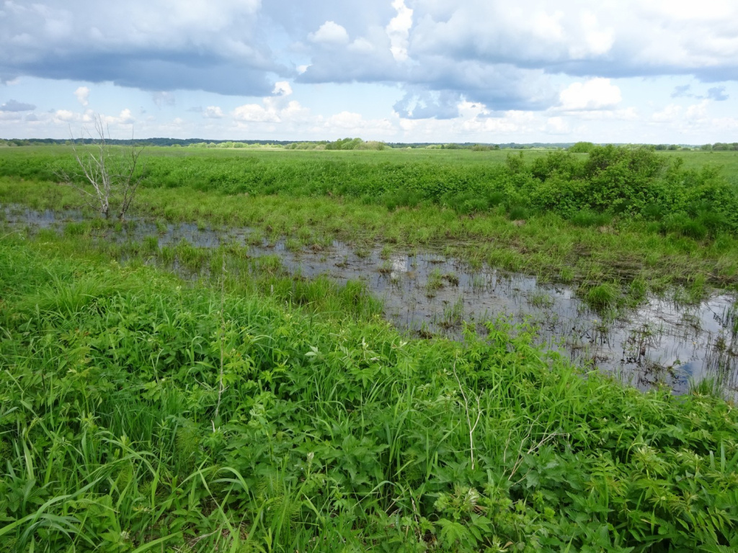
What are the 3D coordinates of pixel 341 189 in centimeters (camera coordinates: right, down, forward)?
(-103, -331, 1781)

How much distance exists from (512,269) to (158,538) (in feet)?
27.3

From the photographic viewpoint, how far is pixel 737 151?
41781mm

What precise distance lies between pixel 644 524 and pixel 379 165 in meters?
18.6

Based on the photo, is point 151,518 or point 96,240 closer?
point 151,518

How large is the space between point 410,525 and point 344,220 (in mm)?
11641

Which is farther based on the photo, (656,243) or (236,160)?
(236,160)

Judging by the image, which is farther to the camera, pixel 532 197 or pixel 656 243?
pixel 532 197

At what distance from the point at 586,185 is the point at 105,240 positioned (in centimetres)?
1306

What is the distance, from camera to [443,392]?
392 cm

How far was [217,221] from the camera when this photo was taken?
1409cm

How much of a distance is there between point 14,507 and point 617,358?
601 cm

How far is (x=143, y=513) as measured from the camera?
2.55m

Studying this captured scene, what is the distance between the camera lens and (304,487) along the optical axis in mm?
2684

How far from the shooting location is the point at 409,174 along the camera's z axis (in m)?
17.9

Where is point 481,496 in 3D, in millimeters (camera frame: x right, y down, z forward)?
(642, 1253, 2662)

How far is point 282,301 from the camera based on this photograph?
7152mm

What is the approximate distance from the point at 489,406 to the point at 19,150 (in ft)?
191

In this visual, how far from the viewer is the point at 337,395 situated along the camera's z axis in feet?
12.4

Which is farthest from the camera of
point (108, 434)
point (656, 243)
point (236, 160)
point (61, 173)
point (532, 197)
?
point (236, 160)

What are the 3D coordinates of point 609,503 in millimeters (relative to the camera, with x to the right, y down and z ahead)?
(1432, 1355, 2787)

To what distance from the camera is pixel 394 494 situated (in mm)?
2951

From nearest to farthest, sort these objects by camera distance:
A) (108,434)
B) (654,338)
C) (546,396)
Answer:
(108,434), (546,396), (654,338)
